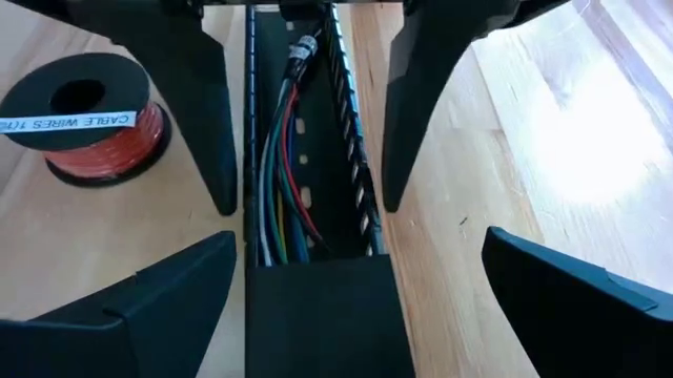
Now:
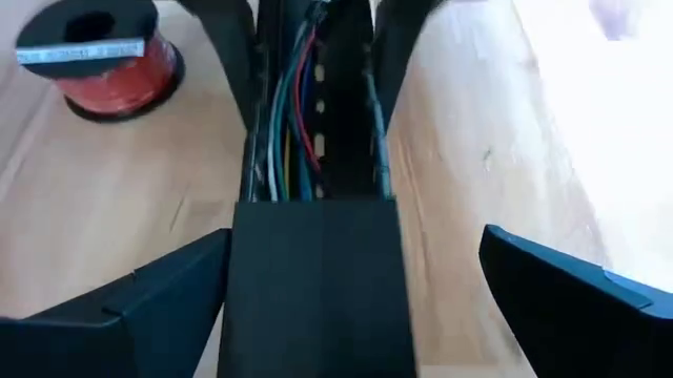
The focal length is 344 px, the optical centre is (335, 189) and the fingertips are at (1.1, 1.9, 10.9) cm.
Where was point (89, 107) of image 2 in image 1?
[73, 172]
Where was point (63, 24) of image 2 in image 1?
[51, 93]
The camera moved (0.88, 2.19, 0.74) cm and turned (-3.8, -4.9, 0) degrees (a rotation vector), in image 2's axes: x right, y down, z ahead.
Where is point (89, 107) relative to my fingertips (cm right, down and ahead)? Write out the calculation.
In image 1: (73, 172)
Lens distortion: small
Without the rotation = (73, 172) rotated by (3.8, 4.9, 0) degrees = (116, 151)
Shift in y = 151 - 107 = 44 px
Pixels from centre = 151 - 189 = -38 px
Depth = (focal length × move down - pixels from centre × move ahead) / shift = (344 × 2.19 - (-38) × 0.74) / 44 = (753.36 - (-28.12)) / 44 = 781.48 / 44 = 17.8 cm
Right of the camera ≈ -12.9 cm
Down from the camera ≈ -4.3 cm
From the fingertips = (right, down, depth) - fingertips = (-12.9, -4.3, 17.8) - (1.1, 1.9, 10.9) = (-14.0, -6.2, 6.9) cm
Between the fingers? no
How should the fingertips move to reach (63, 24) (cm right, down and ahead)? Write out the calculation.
In image 1: (51, 93)
Lens distortion: small
Without the rotation = (51, 93) rotated by (3.8, 4.9, 0) degrees = (92, 75)
Shift in y = 75 - 24 = 51 px
Pixels from centre = 75 - 189 = -114 px
Depth = (focal length × move down - pixels from centre × move ahead) / shift = (344 × 2.19 - (-114) × 0.74) / 51 = (753.36 - (-84.36)) / 51 = 837.72 / 51 = 16.4 cm
Right of the camera ≈ -13.2 cm
Down from the camera ≈ -8.0 cm
From the fingertips = (right, down, depth) - fingertips = (-13.2, -8.0, 16.4) - (1.1, 1.9, 10.9) = (-14.3, -9.9, 5.5) cm
Between the fingers? no
